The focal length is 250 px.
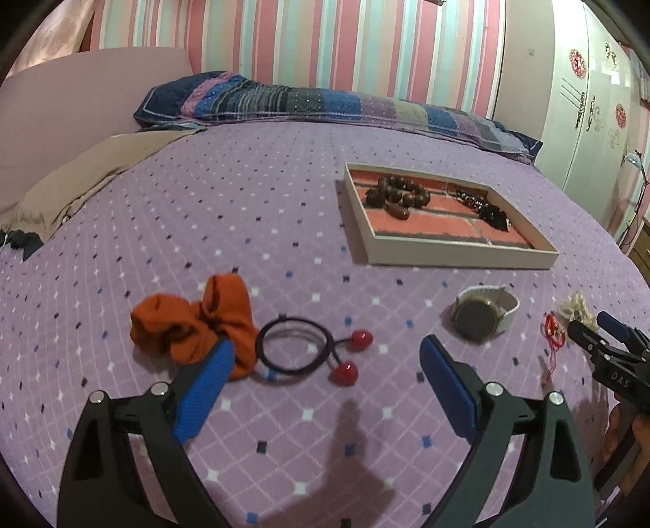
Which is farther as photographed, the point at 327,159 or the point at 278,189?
the point at 327,159

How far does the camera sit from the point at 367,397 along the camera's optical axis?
15.0 centimetres

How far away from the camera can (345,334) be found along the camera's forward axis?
189 millimetres

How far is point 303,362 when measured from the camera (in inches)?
6.59

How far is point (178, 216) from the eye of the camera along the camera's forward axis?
30.6 centimetres

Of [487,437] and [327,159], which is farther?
[327,159]

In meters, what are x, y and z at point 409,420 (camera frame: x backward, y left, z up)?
(-0.137, -0.056, -0.103)

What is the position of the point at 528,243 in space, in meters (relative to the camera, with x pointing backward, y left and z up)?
(-0.334, -0.361, 0.040)

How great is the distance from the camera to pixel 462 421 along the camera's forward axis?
2.48 inches

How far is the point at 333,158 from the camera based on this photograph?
0.54 metres

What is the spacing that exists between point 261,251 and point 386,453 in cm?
21.9

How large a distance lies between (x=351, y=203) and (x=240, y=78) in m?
1.46

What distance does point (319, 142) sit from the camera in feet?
2.12

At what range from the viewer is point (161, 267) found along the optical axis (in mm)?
223

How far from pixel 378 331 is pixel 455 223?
252 mm

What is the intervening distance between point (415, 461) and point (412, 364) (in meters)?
0.07

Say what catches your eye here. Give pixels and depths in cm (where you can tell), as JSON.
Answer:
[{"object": "dark bracelet", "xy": [484, 207]}, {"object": "white tray", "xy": [459, 256], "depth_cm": 25.6}, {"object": "brown bead bracelet", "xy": [396, 193]}, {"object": "orange scrunchie", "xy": [195, 325], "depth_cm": 12.9}, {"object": "beige cloth", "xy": [89, 175]}, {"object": "patchwork pillow", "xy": [325, 106], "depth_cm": 92.0}]
